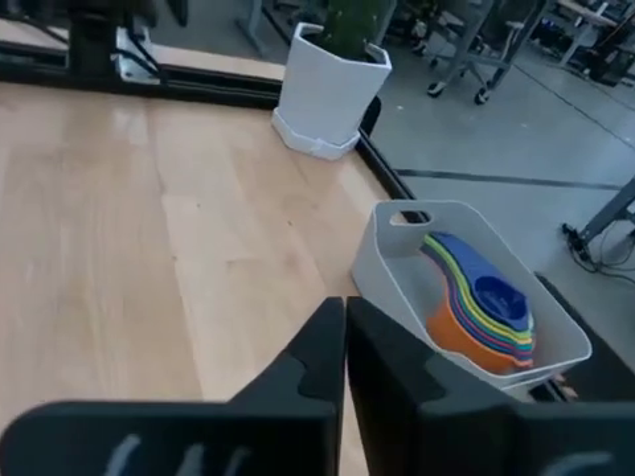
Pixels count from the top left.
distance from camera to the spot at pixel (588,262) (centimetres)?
About 241.6 cm.

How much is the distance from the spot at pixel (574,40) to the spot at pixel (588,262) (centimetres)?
About 412.8 cm.

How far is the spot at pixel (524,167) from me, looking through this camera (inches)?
About 122.6 in.

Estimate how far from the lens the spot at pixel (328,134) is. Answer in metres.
About 0.568 m.

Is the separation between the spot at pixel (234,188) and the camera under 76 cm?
Yep.

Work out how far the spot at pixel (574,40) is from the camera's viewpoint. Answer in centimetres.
About 526.4 cm.

